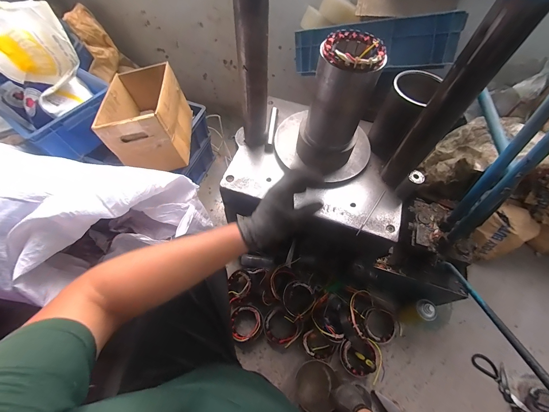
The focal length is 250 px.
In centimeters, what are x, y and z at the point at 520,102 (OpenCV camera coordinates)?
(74.3, -31.2, 76.4)

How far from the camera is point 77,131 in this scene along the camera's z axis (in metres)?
0.805

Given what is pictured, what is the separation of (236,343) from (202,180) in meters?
0.694

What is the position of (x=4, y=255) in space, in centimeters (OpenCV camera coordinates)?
(-58.2, 10.7, 54.6)

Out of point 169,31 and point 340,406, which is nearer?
point 340,406

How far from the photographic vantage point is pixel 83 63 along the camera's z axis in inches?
38.57

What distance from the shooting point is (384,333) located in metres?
0.857

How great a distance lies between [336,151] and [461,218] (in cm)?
36.2

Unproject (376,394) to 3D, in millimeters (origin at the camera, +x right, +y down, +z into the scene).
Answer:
(315, 584, 785)

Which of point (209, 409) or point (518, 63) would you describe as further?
point (518, 63)

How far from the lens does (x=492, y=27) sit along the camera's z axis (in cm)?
36.3

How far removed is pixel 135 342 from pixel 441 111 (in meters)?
0.748

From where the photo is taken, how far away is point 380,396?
779 mm

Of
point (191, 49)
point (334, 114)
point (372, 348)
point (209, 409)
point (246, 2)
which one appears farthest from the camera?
point (191, 49)

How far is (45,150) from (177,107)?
41.6 cm

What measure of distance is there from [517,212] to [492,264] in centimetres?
23.1

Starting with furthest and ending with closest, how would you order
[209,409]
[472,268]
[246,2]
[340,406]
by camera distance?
[472,268], [340,406], [246,2], [209,409]

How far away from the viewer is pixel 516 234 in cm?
91.1

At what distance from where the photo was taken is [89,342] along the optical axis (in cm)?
29.8

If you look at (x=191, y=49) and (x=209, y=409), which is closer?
(x=209, y=409)

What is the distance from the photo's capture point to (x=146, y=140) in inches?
28.78

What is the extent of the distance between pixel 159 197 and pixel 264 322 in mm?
534

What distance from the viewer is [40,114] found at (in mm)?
796
